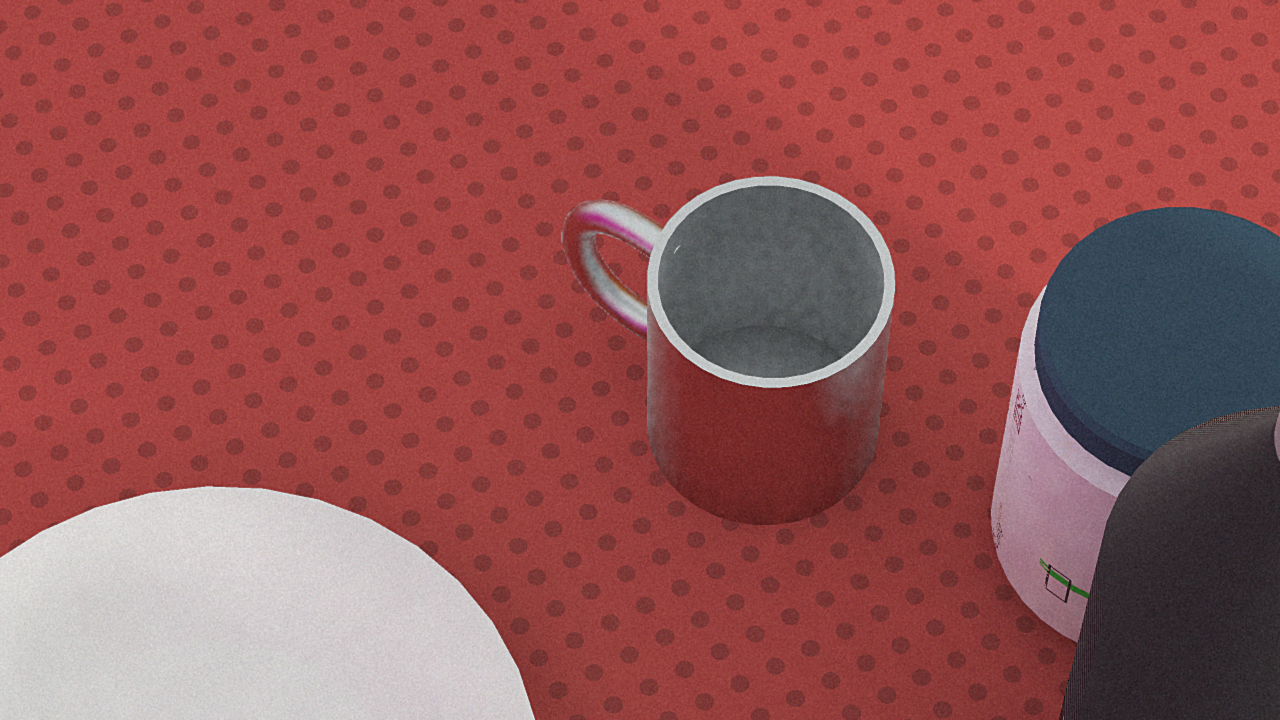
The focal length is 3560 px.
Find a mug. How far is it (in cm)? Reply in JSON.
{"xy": [755, 315], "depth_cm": 107.9}
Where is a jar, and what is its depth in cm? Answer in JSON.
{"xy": [1126, 382], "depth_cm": 94.5}
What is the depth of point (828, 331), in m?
1.073
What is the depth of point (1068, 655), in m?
1.032
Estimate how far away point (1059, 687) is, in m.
1.027
